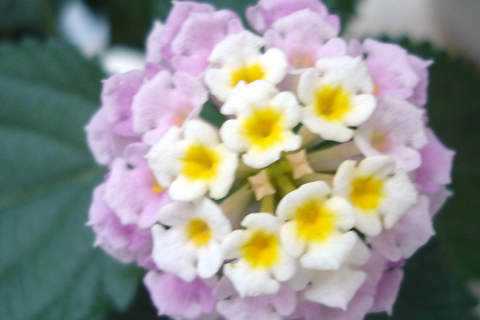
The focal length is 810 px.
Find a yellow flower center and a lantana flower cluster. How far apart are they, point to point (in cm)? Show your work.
Yellow flower center: at (263, 128), depth ≈ 6.9 cm
Lantana flower cluster: at (268, 167), depth ≈ 7.3 cm
Difference in the image plane ≈ 0.3 cm
Depth difference = 7.3 − 6.9 = 0.4 cm
Straight-line distance = √(difference in the image plane² + depth difference²) = √(0.3² + 0.4²) = 0.5 cm
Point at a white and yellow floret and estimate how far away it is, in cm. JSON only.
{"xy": [193, 162], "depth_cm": 6.9}
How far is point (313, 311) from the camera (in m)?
0.07
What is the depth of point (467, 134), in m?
0.10
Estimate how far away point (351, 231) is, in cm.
6.7
